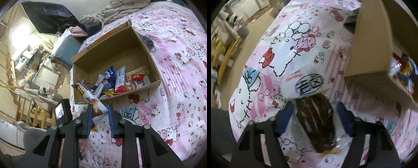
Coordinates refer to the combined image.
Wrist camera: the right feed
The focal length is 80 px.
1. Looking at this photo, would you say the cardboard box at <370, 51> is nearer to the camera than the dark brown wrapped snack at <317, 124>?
Yep
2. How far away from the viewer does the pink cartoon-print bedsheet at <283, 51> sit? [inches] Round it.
5
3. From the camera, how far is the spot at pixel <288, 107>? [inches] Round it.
4
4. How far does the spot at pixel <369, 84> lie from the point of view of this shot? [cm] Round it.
8
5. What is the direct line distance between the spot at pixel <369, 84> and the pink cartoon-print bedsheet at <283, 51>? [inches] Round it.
6
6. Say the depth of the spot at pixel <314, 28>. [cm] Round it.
15
